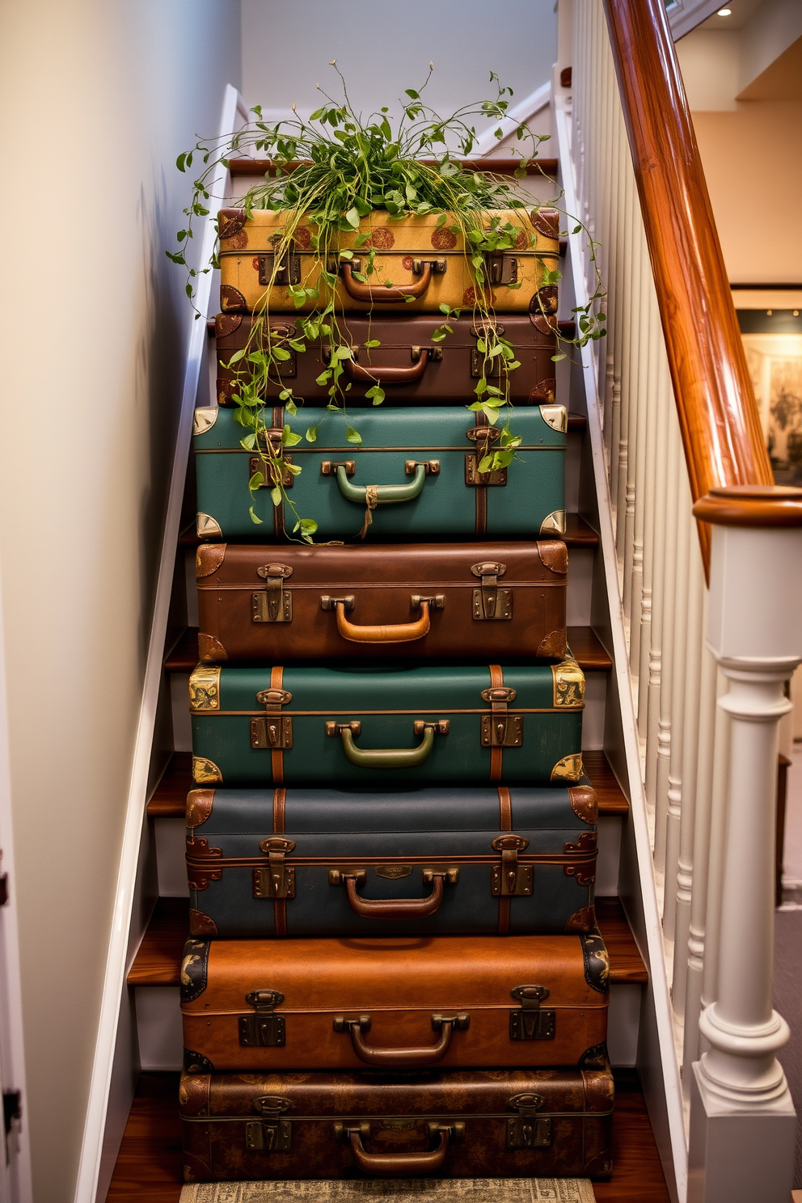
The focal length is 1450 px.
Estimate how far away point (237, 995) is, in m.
2.238
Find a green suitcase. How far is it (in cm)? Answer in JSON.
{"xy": [387, 724], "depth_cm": 231.1}
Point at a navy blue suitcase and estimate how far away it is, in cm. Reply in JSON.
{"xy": [392, 860], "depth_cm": 228.9}
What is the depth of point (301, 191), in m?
2.397
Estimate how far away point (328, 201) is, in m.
2.360
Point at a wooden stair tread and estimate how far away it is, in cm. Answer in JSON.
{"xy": [175, 934], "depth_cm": 248.0}
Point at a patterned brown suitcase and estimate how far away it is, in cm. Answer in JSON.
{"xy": [399, 1125], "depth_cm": 222.9}
